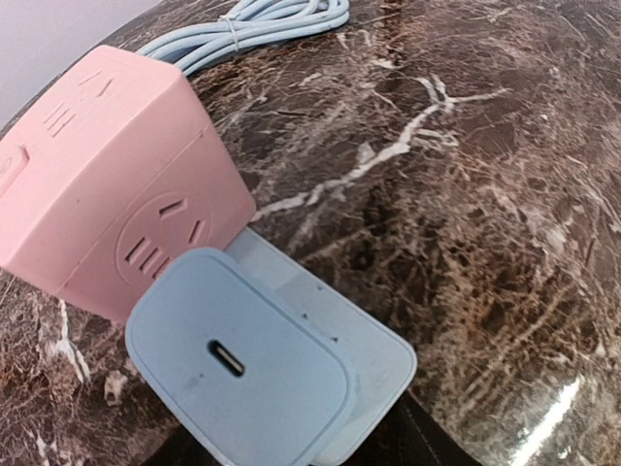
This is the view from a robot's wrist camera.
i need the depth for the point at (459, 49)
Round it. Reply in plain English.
About 7 inches from the camera.
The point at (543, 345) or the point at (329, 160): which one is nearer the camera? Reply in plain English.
I'd say the point at (543, 345).
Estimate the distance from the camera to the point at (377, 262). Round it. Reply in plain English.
I'd estimate 5 inches.
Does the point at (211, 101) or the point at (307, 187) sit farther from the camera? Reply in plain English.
The point at (211, 101) is further.
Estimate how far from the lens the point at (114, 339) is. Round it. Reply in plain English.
It's about 5 inches away.
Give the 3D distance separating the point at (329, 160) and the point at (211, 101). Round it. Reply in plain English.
About 4 inches.
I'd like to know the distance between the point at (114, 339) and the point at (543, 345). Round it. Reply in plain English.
The distance is about 7 inches.
